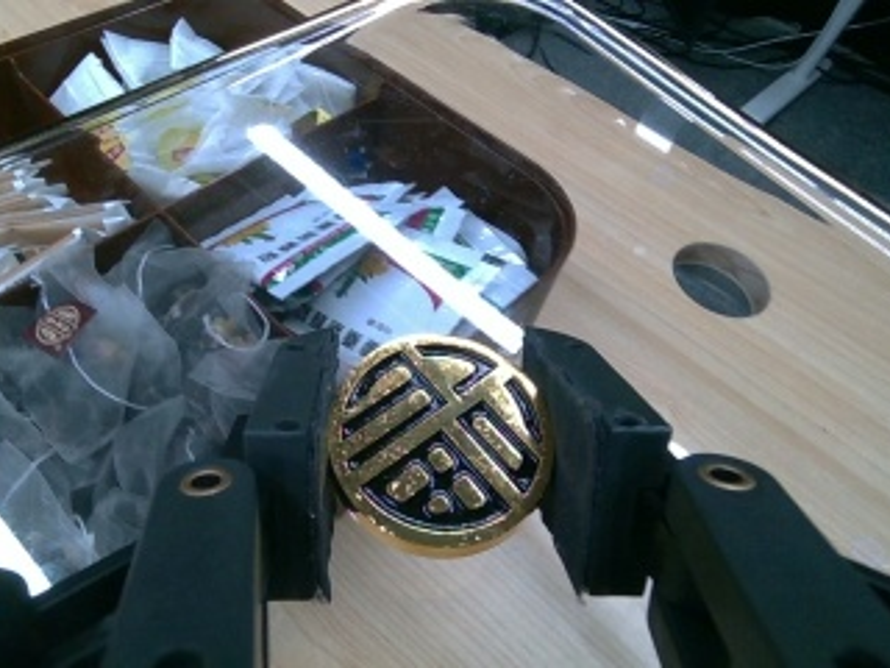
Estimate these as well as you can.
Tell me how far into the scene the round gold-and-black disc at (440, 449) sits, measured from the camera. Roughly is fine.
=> The z-distance from the camera to the round gold-and-black disc at (440, 449) is 87mm.
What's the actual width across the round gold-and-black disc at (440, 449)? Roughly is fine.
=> The estimated width of the round gold-and-black disc at (440, 449) is 32mm.
